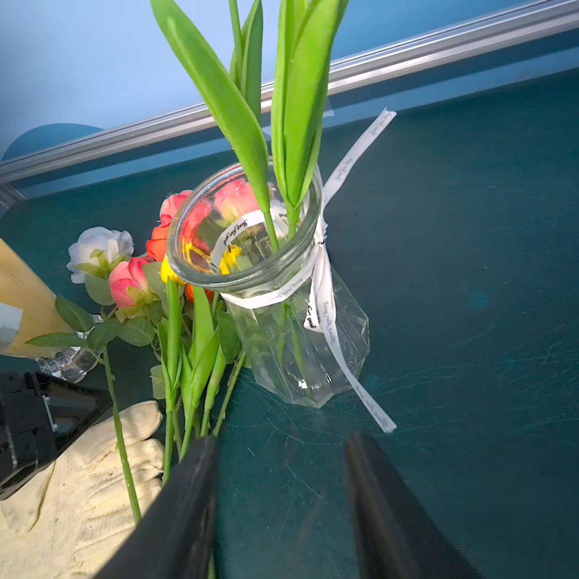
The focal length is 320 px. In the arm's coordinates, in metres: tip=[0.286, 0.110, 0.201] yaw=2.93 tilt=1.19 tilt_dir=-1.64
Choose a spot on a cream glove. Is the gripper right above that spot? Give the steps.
Cream glove: pixel (54, 531)
Where the gripper would land: (361, 525)
Gap right in the picture ≈ -0.280 m
Gap up in the picture ≈ -0.002 m
Picture right, in the arm's axes = (cos(yaw), sin(yaw)) = (cos(2.93), sin(2.93)) = (-0.978, 0.210)
Picture up, in the arm's axes = (-sin(yaw), cos(yaw)) = (-0.210, -0.978)
Move = gap right × picture right + gap up × picture up = -0.280 × (-0.978, 0.210) + (-0.002) × (-0.210, -0.978) = (0.274, -0.057) m
New position = tip + move = (0.286, 0.110) + (0.274, -0.057) = (0.560, 0.053) m
Distance to move = √(0.274² + (-0.057)²) = 0.280 m
Lined up (within 0.02 m)? 0.280 ≥ 0.02, so no
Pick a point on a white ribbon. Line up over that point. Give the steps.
White ribbon: pixel (321, 306)
Where the gripper would land: (361, 525)
Gap right in the picture ≈ 0.006 m, after correcting for the viewing angle (in raw pixels, the point is left of the landing spot)
Gap up in the picture ≈ 0.097 m
Picture right, in the arm's axes = (cos(yaw), sin(yaw)) = (cos(2.93), sin(2.93)) = (-0.978, 0.210)
Picture up, in the arm's axes = (-sin(yaw), cos(yaw)) = (-0.210, -0.978)
Move = gap right × picture right + gap up × picture up = 0.006 × (-0.978, 0.210) + 0.097 × (-0.210, -0.978) = (-0.026, -0.094) m
New position = tip + move = (0.286, 0.110) + (-0.026, -0.094) = (0.260, 0.016) m
Distance to move = √((-0.026)² + (-0.094)²) = 0.098 m
Lined up before the move (within 0.02 m)? 0.098 ≥ 0.02, so no
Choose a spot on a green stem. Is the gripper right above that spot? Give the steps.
Green stem: pixel (118, 425)
Where the gripper would land: (361, 525)
Gap right in the picture ≈ -0.219 m
Gap up in the picture ≈ 0.075 m
Picture right, in the arm's axes = (cos(yaw), sin(yaw)) = (cos(2.93), sin(2.93)) = (-0.978, 0.210)
Picture up, in the arm's axes = (-sin(yaw), cos(yaw)) = (-0.210, -0.978)
Move = gap right × picture right + gap up × picture up = -0.219 × (-0.978, 0.210) + 0.075 × (-0.210, -0.978) = (0.198, -0.119) m
New position = tip + move = (0.286, 0.110) + (0.198, -0.119) = (0.484, -0.009) m
Distance to move = √(0.198² + (-0.119)²) = 0.231 m
Lined up (within 0.02 m)? 0.231 ≥ 0.02, so no
